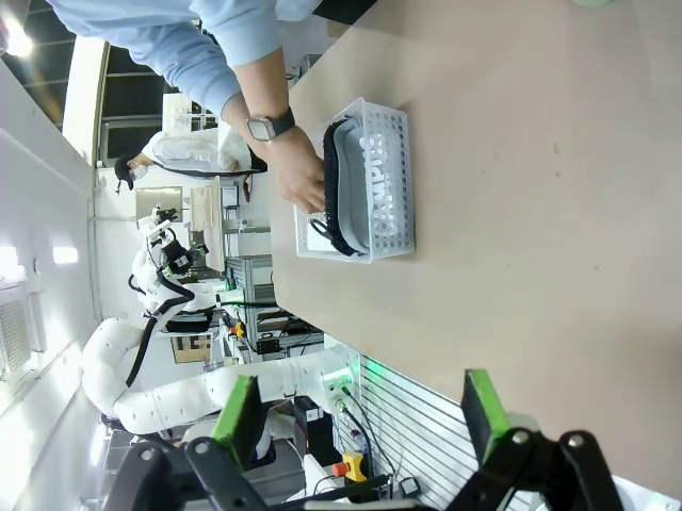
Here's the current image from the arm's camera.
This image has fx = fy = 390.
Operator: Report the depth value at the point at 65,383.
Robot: 318.9 centimeters, roughly.
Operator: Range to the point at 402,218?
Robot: Around 49.6 centimeters.
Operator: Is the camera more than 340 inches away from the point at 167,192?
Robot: No.
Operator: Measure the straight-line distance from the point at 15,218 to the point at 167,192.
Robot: Around 335.8 centimeters.
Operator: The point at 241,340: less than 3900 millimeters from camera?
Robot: Yes.
